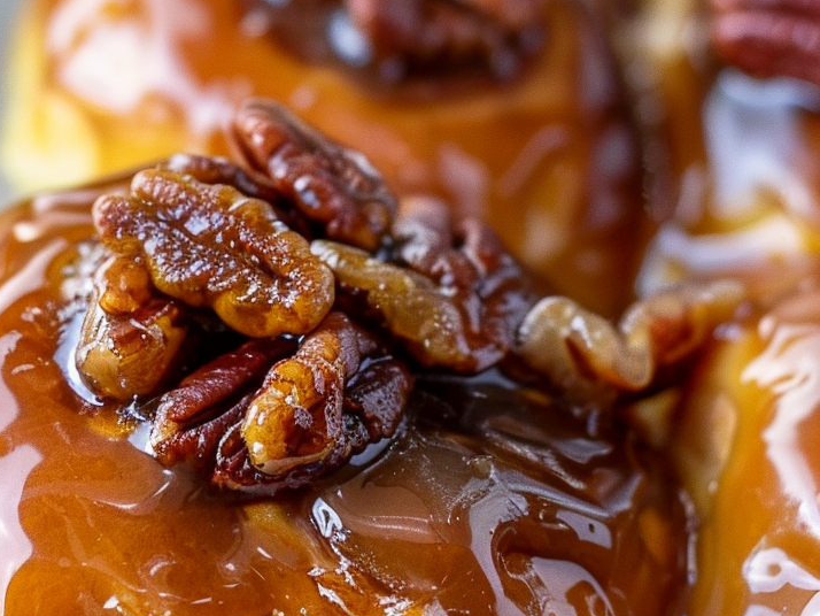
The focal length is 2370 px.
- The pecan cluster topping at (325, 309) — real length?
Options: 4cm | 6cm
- 6cm
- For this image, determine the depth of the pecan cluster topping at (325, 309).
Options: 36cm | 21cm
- 21cm
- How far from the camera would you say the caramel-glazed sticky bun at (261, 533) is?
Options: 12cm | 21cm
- 21cm
